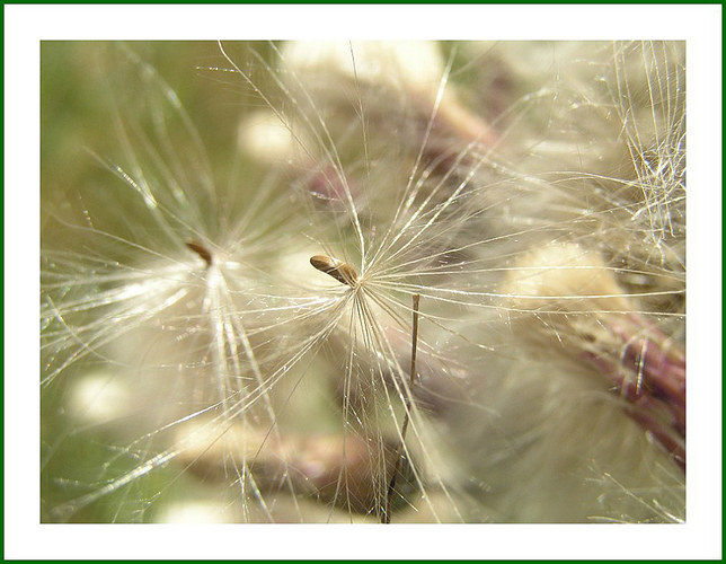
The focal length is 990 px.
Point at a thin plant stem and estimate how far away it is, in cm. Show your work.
Location: (406, 415)
Opposite edges: (386, 523), (419, 296)
Size in pixels = sqrt((419 - 386)^2 + (523 - 296)^2) = 229 px
Actual size ≈ 1.4 cm
Distance = focal length * actual size / size in pixels = 990 * 1.4 / 229 = 6.1 cm
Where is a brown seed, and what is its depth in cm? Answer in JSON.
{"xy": [335, 269], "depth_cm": 5.8}
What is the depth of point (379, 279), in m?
0.062
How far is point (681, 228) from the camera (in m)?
0.063
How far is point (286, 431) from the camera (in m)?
0.064
